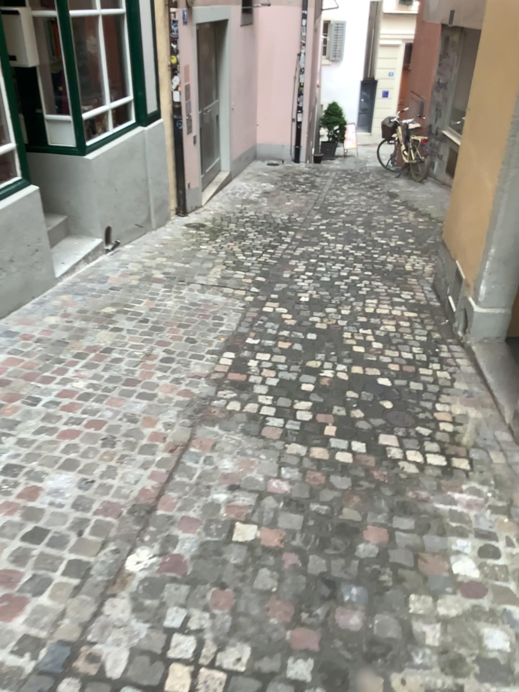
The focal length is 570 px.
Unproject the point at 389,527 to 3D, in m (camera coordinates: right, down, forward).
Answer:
(0.52, 0.75, 2.26)

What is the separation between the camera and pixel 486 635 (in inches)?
71.7

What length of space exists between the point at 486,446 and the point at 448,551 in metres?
0.84

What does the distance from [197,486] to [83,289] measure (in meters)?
2.44

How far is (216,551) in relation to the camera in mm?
2096

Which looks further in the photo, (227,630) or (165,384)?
(165,384)

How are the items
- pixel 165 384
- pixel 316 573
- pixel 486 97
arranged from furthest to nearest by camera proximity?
pixel 486 97
pixel 165 384
pixel 316 573

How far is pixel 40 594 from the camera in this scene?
1867mm

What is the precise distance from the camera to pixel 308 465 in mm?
2609

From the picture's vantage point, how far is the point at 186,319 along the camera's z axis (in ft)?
13.2

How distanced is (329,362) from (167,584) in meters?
1.91

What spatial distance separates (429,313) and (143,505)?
2843 mm

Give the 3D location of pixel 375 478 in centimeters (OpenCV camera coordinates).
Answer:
(52, 62, 255)

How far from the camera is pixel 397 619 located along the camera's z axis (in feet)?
6.13

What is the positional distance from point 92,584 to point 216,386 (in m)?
1.43

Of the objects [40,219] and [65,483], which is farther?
[40,219]

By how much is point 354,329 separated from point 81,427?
2.06 m

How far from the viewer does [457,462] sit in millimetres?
2703

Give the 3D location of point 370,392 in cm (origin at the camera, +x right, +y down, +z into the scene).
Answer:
(64, 31, 327)

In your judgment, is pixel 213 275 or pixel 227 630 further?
pixel 213 275

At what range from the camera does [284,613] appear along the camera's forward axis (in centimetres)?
185

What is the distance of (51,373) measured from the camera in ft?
10.4

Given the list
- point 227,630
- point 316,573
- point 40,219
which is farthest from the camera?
point 40,219
